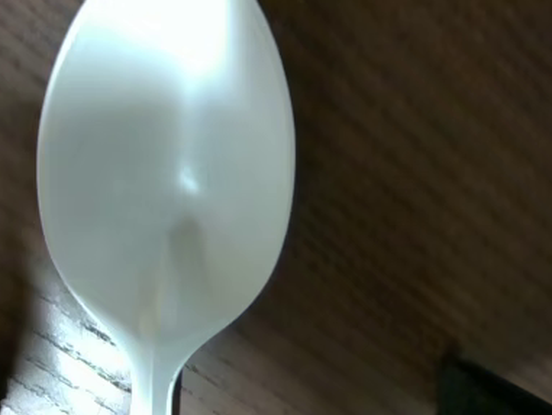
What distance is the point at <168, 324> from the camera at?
Around 8.7 centimeters.
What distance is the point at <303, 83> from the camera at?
Around 7.8 centimeters.
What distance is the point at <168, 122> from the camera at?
Around 7.3 centimeters.
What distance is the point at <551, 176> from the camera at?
Around 9.0 centimeters.
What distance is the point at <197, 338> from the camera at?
Around 8.9 centimeters.
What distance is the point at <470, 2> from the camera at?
Around 7.7 centimeters.
